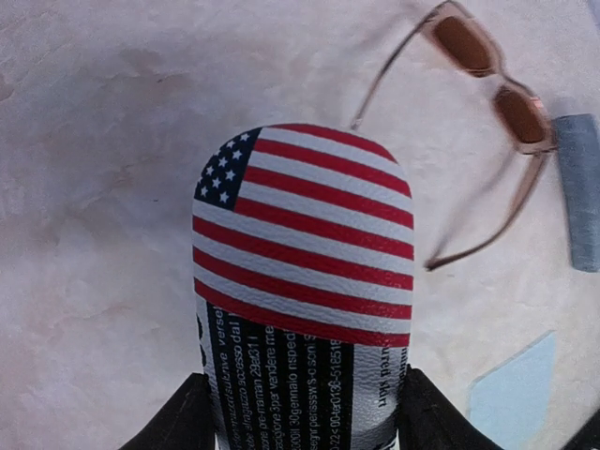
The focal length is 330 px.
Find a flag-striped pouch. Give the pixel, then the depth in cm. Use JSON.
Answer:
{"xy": [305, 244], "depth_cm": 7.4}

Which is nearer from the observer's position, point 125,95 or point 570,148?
point 125,95

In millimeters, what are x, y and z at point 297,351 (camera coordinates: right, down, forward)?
(-1, 30, 75)

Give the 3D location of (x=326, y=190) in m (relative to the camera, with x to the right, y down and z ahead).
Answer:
(0.006, -0.008, 0.075)

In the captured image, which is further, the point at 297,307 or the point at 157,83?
the point at 157,83

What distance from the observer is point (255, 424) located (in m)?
0.077

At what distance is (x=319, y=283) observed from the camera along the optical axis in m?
0.074

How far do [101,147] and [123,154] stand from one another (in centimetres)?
1.4

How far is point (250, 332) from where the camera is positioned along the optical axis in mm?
75

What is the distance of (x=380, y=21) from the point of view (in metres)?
0.206

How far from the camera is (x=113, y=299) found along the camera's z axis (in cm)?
16.2

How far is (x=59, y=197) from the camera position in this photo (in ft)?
0.502

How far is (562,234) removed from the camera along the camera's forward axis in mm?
264

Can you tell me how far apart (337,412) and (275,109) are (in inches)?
6.42

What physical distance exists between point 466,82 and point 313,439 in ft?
0.864

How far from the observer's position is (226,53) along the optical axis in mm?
178

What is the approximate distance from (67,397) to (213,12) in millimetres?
260

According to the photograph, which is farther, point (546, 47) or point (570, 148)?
point (546, 47)
